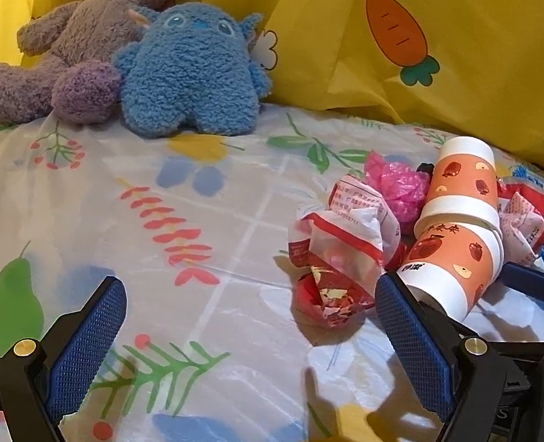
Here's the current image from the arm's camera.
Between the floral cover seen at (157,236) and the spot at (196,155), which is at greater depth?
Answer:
the spot at (196,155)
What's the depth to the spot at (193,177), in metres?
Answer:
0.304m
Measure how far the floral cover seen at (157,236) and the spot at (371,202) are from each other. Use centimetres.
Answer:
15.4cm
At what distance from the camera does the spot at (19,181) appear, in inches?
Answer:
9.4in
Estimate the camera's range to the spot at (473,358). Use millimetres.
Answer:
68mm
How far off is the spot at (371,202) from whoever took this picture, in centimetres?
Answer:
18.9cm
